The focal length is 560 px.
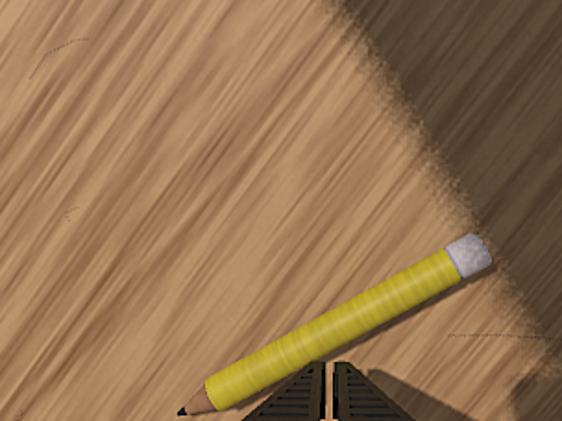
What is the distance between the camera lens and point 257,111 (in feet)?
0.556

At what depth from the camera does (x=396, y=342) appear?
179mm

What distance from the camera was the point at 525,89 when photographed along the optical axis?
0.161 meters

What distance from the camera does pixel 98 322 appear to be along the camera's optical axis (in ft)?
0.609

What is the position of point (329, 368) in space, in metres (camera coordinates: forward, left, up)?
(0.182, -0.016, -0.051)

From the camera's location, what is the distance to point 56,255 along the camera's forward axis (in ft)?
0.599

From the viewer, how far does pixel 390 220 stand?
0.172 metres

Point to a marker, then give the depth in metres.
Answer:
[341, 325], 0.168 metres

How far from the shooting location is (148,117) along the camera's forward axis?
17.2 cm

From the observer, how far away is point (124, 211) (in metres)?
0.178
